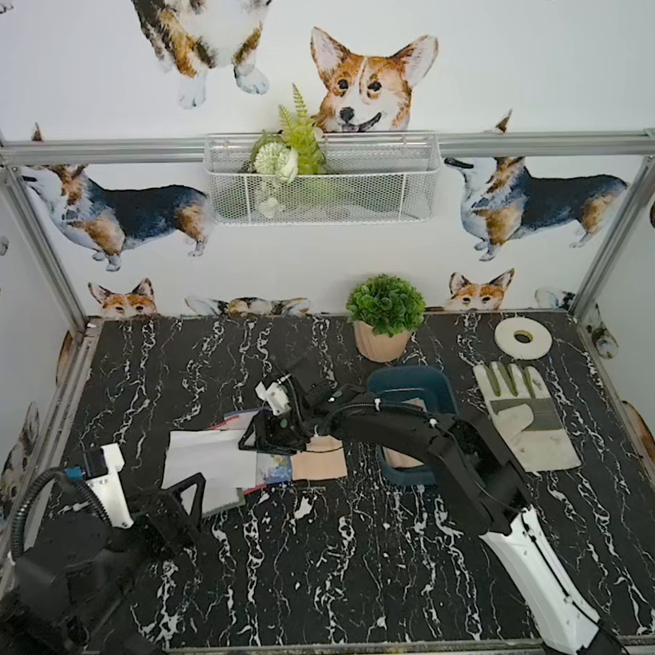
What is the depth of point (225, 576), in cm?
86.4
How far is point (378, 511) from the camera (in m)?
0.93
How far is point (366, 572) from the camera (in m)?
0.87
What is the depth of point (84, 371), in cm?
115.7
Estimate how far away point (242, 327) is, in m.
1.23
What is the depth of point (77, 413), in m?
1.07
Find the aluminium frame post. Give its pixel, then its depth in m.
(62, 285), 1.154 m
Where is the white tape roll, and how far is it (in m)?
(504, 338), 1.194 m
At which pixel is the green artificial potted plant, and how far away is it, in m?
(393, 306), 1.016 m
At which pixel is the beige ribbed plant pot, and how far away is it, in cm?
(377, 348), 110.3 cm
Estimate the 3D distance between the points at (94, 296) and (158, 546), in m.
0.82
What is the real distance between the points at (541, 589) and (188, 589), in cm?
53.1
